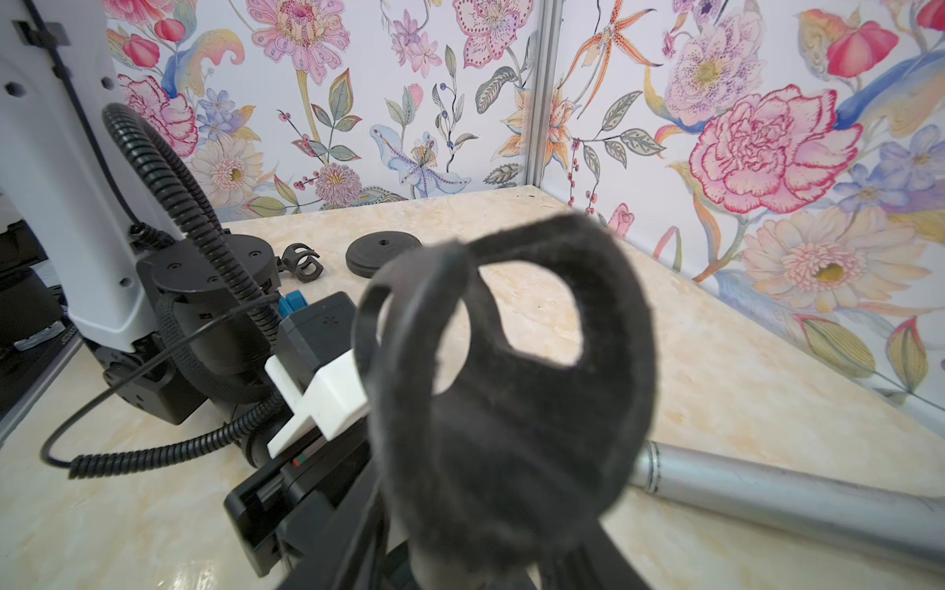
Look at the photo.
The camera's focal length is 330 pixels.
1. Does the TCP fall short of the black disc after 20 cm along its heading?
a: No b: Yes
b: Yes
2. Figure out whether the black disc lies left or right of the hand.
a: right b: left
b: left
